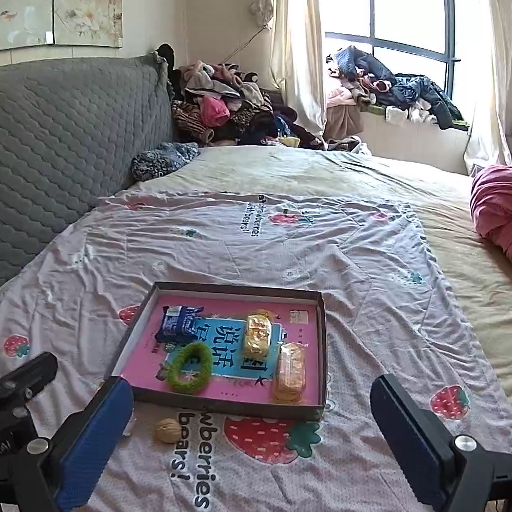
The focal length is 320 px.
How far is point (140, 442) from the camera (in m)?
0.35
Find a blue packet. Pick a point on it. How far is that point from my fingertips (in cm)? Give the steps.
Where the fingertips would meet: at (256, 377), depth ≈ 12.9 cm
Blue packet: at (178, 326), depth ≈ 48.6 cm
Ahead = object depth - fingertip depth = 48.6 - 12.9 = 35.7 cm
Right of the fingertips ≈ -12.0 cm
Down from the fingertips ≈ 2.0 cm
Distance = sqrt(ahead^2 + right^2 + down^2) = sqrt(35.7^2 + (-12.0)^2 + 2.0^2) = 37.7 cm
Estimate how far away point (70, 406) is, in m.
0.38
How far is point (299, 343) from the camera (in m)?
0.45
